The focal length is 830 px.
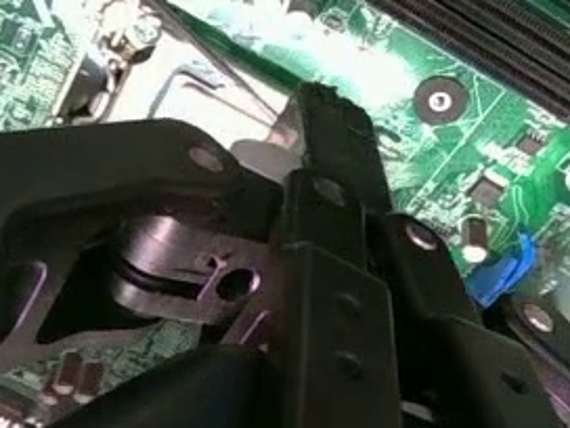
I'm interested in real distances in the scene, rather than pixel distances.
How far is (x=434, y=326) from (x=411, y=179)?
0.318ft

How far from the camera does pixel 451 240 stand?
20.6 centimetres

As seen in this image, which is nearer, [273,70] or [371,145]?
[371,145]

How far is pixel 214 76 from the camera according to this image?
183 millimetres

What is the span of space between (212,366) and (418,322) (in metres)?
0.034

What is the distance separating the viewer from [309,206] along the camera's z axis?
12.0cm

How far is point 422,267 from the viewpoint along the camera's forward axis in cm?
12.0

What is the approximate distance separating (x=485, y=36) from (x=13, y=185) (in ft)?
0.373

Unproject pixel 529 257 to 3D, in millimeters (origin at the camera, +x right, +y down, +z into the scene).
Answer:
(55, 10, 190)

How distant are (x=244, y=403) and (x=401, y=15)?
0.364ft

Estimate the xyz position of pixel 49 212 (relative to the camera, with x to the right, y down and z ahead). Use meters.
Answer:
(-0.026, 0.000, 0.090)

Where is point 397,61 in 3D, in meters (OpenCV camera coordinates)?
(0.025, -0.033, 0.182)

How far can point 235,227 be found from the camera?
0.120m

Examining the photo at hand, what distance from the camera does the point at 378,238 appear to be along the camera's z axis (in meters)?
0.125

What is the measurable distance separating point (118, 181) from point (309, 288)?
2.7 centimetres

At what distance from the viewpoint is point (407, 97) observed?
0.187 meters

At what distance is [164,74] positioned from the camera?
0.604 feet

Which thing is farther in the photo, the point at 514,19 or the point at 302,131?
the point at 514,19

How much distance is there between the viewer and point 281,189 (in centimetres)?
12.7

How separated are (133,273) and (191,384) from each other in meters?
0.036
